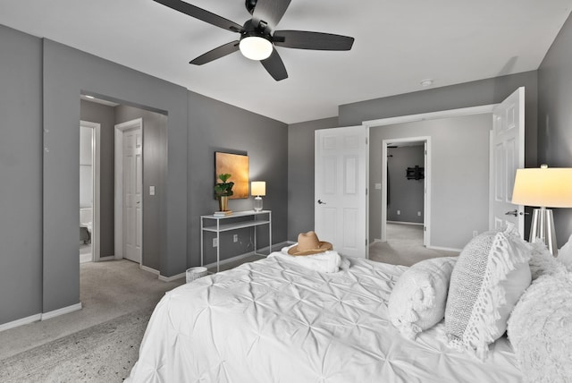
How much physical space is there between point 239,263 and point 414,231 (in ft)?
15.8

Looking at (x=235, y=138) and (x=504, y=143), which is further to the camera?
(x=235, y=138)

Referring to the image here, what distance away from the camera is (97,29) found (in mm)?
2377

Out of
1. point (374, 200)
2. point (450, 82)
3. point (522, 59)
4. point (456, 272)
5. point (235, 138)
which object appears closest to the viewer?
point (456, 272)

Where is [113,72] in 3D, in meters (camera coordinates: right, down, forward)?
(-1.80, -1.23, 2.96)

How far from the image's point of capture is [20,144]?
7.91ft

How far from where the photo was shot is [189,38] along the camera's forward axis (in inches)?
99.0

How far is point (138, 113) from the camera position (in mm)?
4207

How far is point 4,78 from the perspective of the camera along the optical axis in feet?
7.66

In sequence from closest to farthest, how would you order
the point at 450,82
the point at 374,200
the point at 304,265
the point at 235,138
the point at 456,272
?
1. the point at 456,272
2. the point at 304,265
3. the point at 450,82
4. the point at 235,138
5. the point at 374,200

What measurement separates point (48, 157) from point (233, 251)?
2688mm

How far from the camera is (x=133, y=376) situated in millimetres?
1544

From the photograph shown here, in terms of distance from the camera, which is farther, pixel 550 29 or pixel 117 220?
pixel 117 220

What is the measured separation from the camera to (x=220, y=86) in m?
3.68

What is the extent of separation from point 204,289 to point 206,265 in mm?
2690

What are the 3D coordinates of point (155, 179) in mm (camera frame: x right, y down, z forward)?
(-1788, -166, 3910)

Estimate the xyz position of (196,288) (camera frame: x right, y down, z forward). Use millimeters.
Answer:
(-493, 532, 1562)

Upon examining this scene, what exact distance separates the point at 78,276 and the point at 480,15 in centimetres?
418

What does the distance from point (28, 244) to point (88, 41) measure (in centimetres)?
187

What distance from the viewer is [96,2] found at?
6.65 ft

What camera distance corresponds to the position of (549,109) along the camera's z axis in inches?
107

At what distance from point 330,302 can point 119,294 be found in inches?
107

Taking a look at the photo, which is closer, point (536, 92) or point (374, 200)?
point (536, 92)
